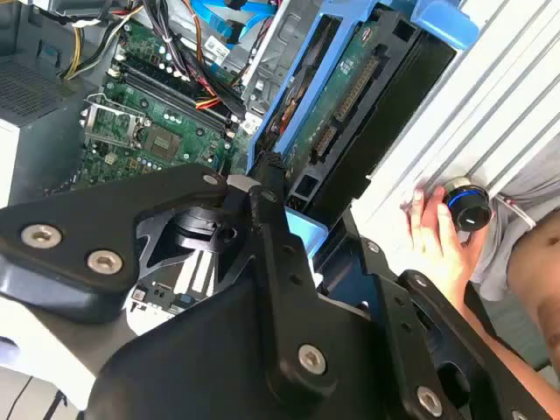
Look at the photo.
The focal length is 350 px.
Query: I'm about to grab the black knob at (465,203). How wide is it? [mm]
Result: 54 mm
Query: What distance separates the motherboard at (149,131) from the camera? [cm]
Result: 44.3 cm
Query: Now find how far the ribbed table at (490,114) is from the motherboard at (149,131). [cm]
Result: 43.9 cm
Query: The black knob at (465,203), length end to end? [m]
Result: 0.076 m
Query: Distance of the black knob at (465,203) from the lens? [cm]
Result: 45.9 cm
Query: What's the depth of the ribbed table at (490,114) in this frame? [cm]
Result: 44.2 cm
